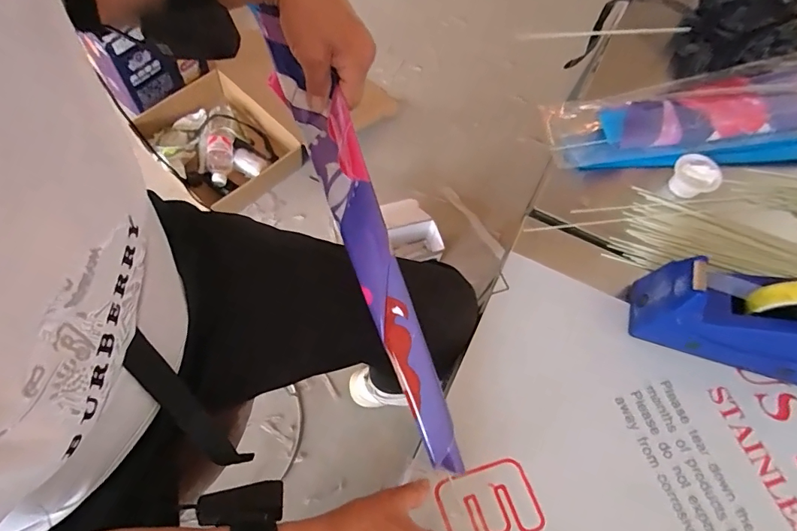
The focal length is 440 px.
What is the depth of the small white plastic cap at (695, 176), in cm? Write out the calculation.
Edge pixels: (668, 179), (723, 179)
Physical size: about 6.9 cm
Size in pixels = 723 - 668 = 55 px
Depth = focal length * physical size / size in pixels = 440 * 6.9 / 55 = 55.2 cm
